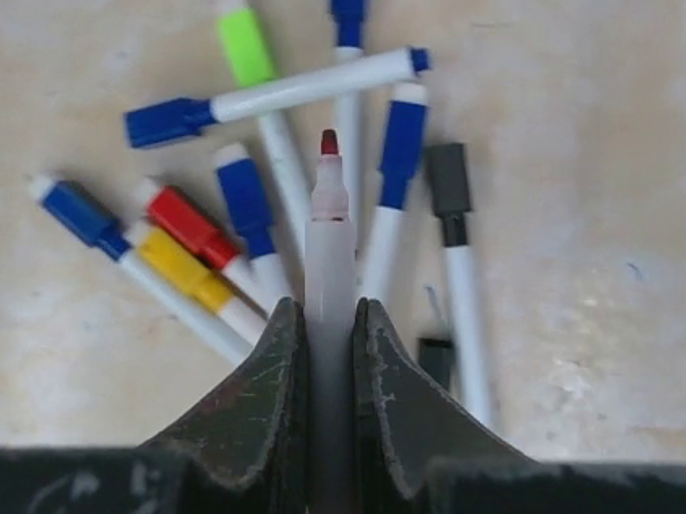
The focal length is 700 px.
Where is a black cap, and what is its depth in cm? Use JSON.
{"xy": [445, 158], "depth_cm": 22.5}
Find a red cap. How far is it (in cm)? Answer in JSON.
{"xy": [172, 211], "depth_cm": 23.1}
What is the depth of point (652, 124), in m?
0.230
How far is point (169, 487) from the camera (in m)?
0.034
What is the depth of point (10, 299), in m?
0.252
